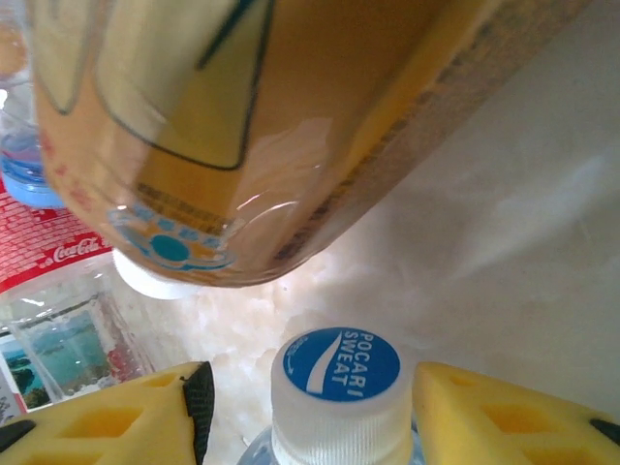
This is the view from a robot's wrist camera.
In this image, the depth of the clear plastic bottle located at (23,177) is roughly 144 millimetres.
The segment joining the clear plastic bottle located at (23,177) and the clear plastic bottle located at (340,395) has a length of 144 millimetres.
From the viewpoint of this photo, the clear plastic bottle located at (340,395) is 79 millimetres away.
